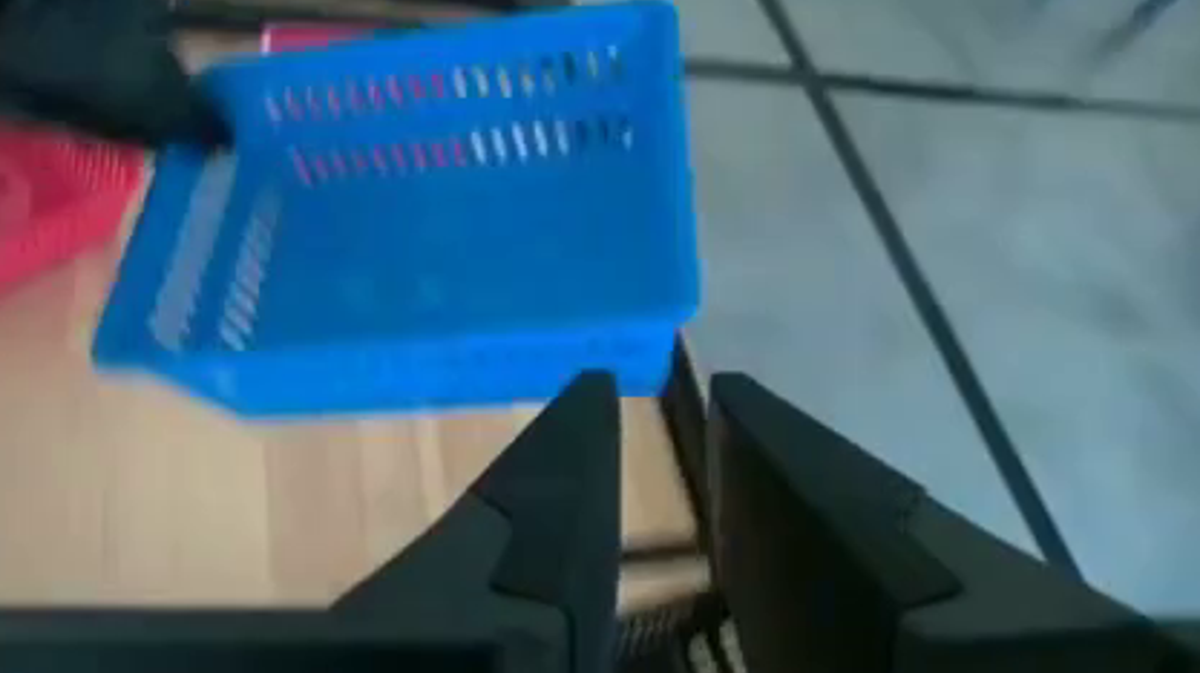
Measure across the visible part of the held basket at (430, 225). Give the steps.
Physical size ≈ 15.1 cm
Opposite edges: (133, 235), (693, 193)
Size in pixels = sqrt((693 - 133)^2 + (235 - 193)^2) = 562 px
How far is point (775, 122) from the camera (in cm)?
232.0
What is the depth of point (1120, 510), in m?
1.90
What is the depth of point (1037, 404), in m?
2.01
